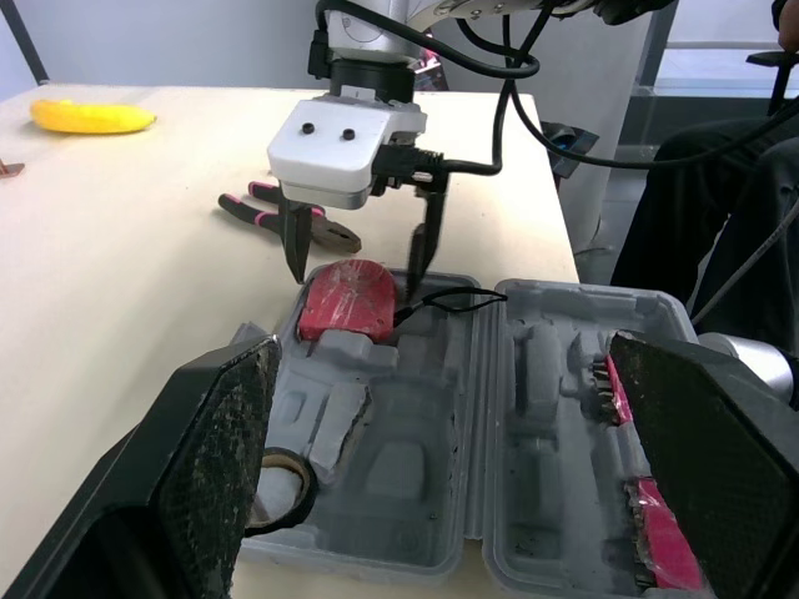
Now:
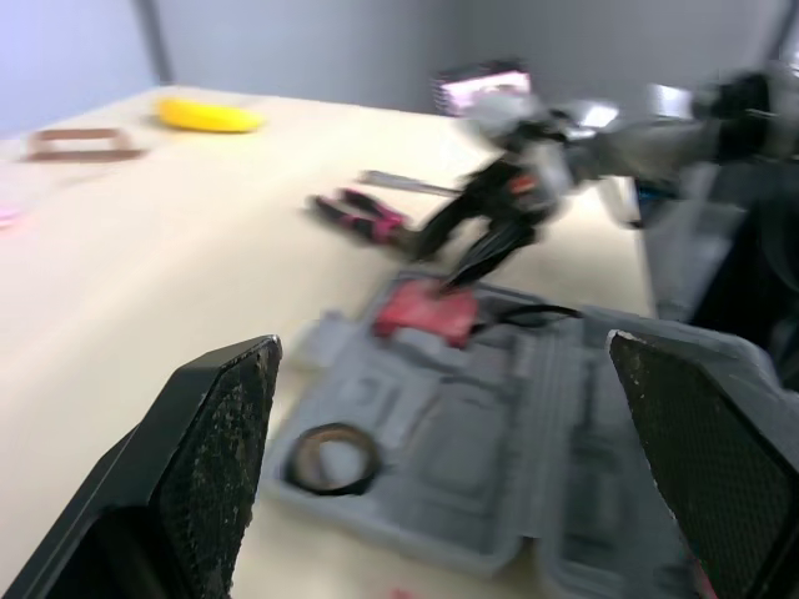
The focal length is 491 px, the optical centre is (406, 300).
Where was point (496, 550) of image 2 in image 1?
[443, 559]
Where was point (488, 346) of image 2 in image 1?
[415, 336]
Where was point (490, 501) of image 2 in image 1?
[432, 505]
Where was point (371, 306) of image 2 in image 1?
[290, 311]
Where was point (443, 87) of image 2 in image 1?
hidden
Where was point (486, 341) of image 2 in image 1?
[412, 331]
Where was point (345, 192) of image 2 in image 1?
[255, 187]
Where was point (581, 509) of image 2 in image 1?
[523, 497]
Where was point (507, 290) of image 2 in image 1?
[431, 274]
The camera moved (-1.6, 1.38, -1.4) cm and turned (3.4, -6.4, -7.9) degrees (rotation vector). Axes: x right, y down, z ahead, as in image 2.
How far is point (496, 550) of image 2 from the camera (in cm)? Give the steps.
Same point in image 1: (443, 559)
Lens distortion: small
With the camera's turn undone = (443, 559) rotated by (-3.4, 6.4, 7.9) degrees = (461, 607)
Disparity in y = 607 - 550 = 57 px
Pixels from centre = 607 - 300 = 307 px
Depth = (focal length * move down - pixels from centre * move ahead) / disparity = (491 * 1.38 - 307 * (-1.4)) / 57 = (677.58 - (-429.8)) / 57 = 1107.38 / 57 = 19.4 cm
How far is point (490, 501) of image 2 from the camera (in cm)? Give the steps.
Same point in image 1: (432, 505)
Lens distortion: small
With the camera's turn undone = (432, 505) rotated by (-3.4, 6.4, 7.9) degrees = (457, 548)
Disparity in y = 548 - 501 = 47 px
Pixels from centre = 548 - 300 = 248 px
Depth = (focal length * move down - pixels from centre * move ahead) / disparity = (491 * 1.38 - 248 * (-1.4)) / 47 = (677.58 - (-347.2)) / 47 = 1024.78 / 47 = 21.8 cm
